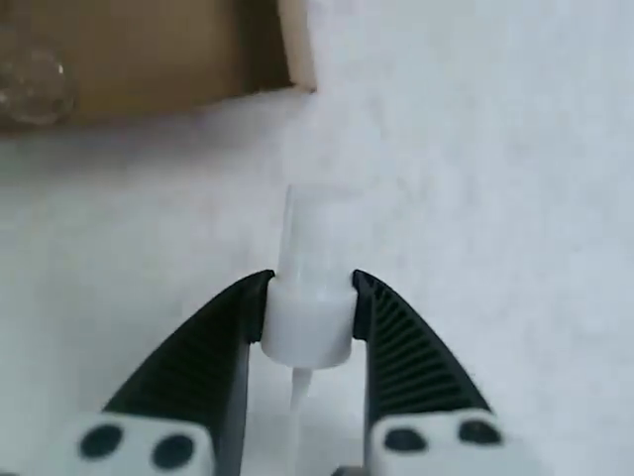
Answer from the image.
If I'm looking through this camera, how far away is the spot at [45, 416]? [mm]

239 mm or so.

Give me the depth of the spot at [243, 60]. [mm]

191 mm from the camera.

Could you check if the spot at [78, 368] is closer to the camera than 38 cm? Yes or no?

yes

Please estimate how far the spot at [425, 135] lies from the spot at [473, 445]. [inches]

That's roughly 5.8 in.

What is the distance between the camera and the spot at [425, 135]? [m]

0.198 m from the camera.

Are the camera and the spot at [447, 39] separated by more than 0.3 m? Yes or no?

no

